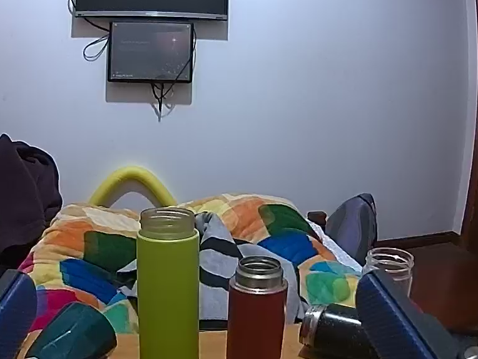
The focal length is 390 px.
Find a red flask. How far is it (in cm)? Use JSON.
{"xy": [258, 289], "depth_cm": 36.4}
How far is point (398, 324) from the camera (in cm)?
8.3
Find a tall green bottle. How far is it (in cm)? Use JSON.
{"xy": [167, 238], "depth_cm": 35.2}
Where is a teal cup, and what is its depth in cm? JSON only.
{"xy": [66, 351], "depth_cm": 33.2}
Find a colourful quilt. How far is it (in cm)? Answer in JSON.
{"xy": [87, 244], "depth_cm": 91.1}
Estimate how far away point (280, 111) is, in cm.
198.1
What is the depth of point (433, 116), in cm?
213.4
